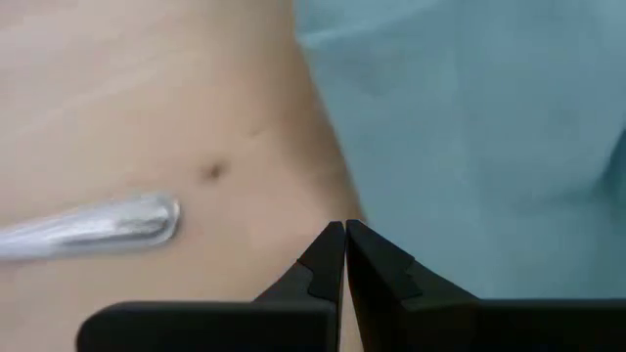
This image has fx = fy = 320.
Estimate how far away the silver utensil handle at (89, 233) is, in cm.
12.3
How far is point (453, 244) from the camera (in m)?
0.15
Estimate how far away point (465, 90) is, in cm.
14.3
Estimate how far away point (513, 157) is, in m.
0.15
